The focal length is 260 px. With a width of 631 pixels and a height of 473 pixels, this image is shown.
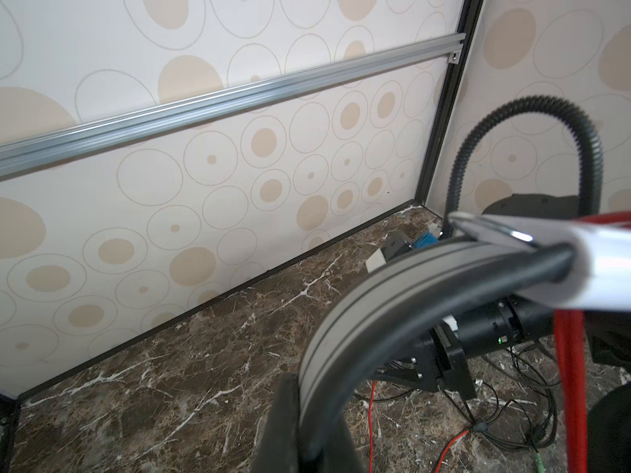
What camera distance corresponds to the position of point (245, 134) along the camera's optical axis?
51.8 cm

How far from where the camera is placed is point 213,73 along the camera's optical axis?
0.432 meters

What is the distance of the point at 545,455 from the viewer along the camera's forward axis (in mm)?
439

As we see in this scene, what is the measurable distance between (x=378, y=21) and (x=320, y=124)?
0.701 ft

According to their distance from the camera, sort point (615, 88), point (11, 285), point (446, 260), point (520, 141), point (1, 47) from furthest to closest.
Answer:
point (520, 141) → point (615, 88) → point (11, 285) → point (1, 47) → point (446, 260)

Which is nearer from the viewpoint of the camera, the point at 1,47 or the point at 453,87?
the point at 1,47

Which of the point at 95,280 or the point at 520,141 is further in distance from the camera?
the point at 520,141

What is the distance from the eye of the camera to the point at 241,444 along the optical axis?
454mm

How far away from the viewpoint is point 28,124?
342 mm

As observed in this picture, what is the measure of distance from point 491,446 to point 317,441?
1.823ft

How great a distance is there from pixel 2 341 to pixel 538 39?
1.188 metres

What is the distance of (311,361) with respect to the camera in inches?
2.94

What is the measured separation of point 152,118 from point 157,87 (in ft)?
0.162

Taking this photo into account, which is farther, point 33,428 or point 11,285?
point 33,428

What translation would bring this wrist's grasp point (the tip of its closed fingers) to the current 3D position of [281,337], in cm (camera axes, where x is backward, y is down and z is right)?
(-49.5, 16.0, -7.2)

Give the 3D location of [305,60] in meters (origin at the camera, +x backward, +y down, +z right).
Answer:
(-0.502, -0.312, -0.019)

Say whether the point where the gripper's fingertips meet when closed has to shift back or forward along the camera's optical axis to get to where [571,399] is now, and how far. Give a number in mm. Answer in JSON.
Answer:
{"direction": "forward", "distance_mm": 25}

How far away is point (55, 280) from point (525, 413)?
86.7 centimetres

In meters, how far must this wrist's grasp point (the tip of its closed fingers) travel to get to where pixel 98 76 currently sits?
0.474

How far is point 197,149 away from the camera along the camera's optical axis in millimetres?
483

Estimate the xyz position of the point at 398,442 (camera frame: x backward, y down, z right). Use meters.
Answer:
(-0.454, 0.324, 0.138)

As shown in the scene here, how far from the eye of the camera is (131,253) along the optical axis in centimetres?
51.8

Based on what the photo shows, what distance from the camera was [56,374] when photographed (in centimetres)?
55.6

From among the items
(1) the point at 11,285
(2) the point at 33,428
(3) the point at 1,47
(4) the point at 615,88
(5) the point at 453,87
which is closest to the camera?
(3) the point at 1,47

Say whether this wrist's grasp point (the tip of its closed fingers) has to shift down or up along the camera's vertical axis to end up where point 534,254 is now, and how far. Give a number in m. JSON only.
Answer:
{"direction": "up", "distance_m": 0.047}

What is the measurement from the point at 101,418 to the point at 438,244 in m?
0.679

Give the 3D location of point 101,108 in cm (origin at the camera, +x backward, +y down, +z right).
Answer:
(-37.5, -17.6, -31.5)
